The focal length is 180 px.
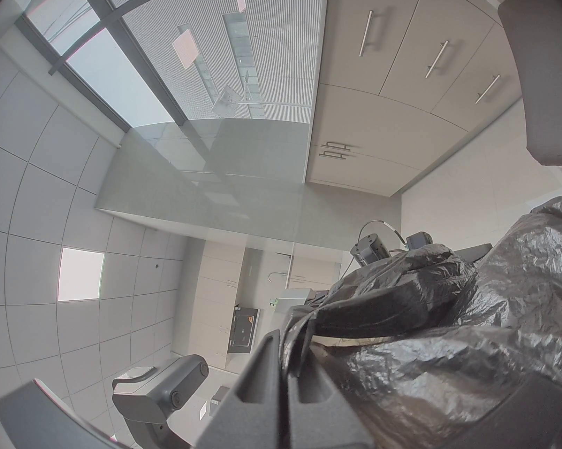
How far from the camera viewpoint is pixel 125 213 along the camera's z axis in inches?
52.11

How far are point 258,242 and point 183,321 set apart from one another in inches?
99.91

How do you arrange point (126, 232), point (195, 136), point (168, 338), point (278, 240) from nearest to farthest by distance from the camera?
point (278, 240), point (195, 136), point (126, 232), point (168, 338)

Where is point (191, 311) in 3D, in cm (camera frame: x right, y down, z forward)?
(-159.6, 152.8, 278.9)

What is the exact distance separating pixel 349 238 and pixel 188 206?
3.945ft

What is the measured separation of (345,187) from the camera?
1.280 metres

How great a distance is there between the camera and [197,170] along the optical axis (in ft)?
4.484

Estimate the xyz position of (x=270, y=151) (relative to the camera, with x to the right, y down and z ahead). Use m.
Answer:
(-0.085, -0.578, 1.378)

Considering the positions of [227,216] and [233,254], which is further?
[233,254]

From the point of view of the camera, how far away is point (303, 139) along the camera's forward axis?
1.391m

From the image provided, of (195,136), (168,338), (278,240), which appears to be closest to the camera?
(278,240)

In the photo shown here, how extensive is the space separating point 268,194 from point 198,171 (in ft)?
2.012

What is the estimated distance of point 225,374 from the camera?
8.132 feet

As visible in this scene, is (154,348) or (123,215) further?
(154,348)

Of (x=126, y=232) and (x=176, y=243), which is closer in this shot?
(x=126, y=232)

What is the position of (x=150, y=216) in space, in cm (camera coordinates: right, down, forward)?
(-107.6, -7.9, 129.5)

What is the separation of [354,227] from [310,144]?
0.647 m

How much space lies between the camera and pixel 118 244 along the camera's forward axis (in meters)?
1.670

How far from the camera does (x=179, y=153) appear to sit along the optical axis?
1421 mm

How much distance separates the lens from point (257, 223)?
1.246 meters

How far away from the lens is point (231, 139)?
1.421 meters

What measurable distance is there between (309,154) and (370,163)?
0.348 m

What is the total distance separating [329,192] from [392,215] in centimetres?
50.8
